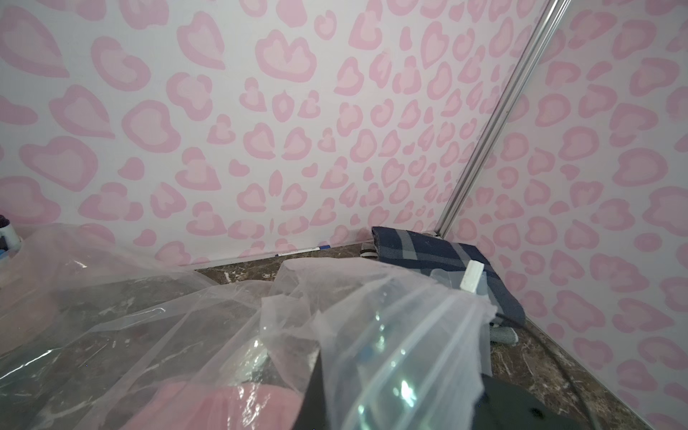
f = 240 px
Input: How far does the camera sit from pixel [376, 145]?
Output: The depth is 0.553 m.
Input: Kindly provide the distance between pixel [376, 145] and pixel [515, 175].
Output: It's about 0.427 m.
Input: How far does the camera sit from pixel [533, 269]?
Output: I'd estimate 0.647 m.
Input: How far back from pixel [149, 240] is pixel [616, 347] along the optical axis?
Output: Depth difference is 0.094 m.
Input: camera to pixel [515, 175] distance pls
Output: 0.668 m from the camera.
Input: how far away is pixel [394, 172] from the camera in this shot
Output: It's about 0.624 m away.
